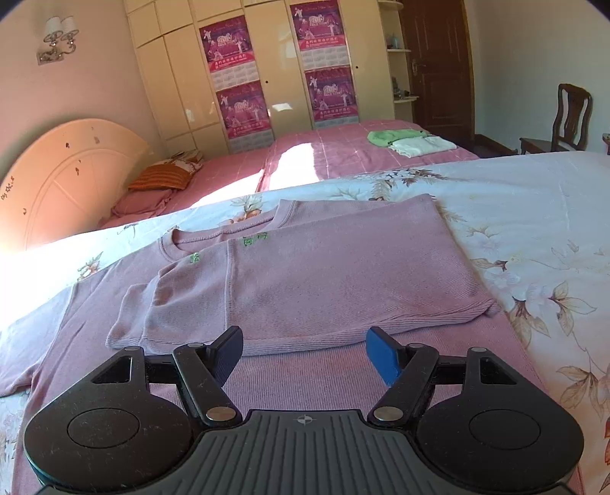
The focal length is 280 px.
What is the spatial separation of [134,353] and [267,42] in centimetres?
248.5

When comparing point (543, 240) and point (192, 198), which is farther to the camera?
point (192, 198)

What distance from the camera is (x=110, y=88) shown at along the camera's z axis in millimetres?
1379

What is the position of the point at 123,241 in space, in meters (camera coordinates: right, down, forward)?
(-0.327, -0.040, 0.436)

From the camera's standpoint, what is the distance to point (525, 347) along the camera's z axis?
165 millimetres

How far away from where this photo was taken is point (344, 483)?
0.039m

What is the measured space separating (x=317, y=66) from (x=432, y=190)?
2.187 m

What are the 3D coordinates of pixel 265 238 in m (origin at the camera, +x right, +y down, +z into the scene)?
(-0.048, -0.029, 0.335)

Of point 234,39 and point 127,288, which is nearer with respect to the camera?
point 127,288

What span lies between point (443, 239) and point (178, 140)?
2.533m

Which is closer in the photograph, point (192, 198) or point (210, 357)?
point (210, 357)

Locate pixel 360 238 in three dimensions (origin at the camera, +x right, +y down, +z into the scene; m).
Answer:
(0.060, -0.026, 0.304)

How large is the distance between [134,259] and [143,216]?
1068 millimetres

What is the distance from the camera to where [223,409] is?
5.9 cm

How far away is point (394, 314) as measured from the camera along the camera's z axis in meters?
0.213

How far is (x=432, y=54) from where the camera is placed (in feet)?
7.055

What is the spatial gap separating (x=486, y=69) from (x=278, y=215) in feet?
10.973

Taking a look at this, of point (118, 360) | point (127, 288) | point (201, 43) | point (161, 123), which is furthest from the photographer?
point (161, 123)

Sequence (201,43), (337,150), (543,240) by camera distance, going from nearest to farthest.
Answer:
(543,240) → (337,150) → (201,43)

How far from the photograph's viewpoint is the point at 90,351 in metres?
0.244

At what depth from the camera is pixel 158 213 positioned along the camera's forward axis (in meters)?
1.290

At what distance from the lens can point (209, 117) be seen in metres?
2.109

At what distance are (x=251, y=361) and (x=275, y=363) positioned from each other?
2.1cm
